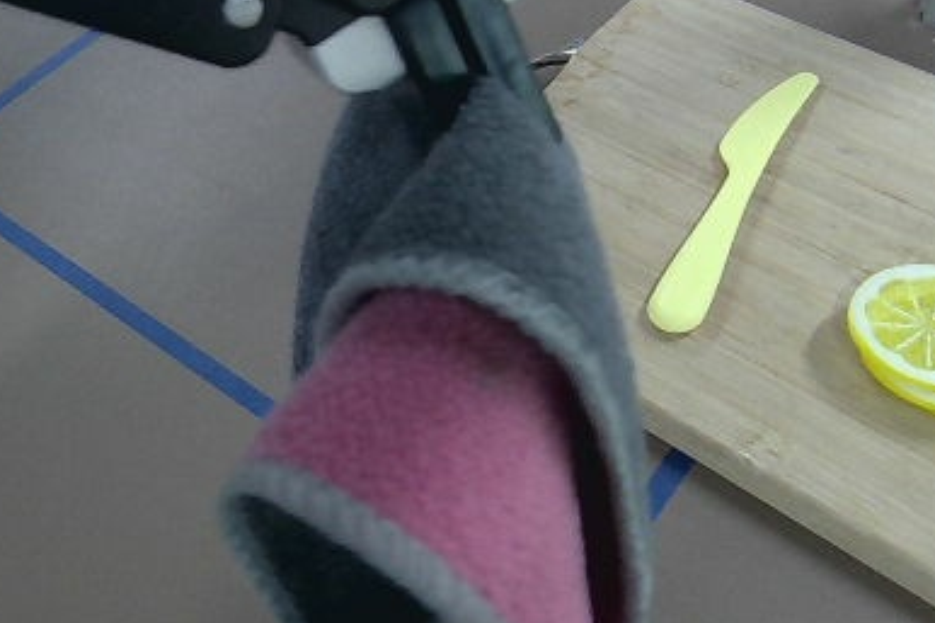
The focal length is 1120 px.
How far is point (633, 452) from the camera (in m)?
0.139
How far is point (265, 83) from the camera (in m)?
0.595
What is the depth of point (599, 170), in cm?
50.9
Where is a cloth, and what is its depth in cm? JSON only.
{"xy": [379, 534], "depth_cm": 11.3}
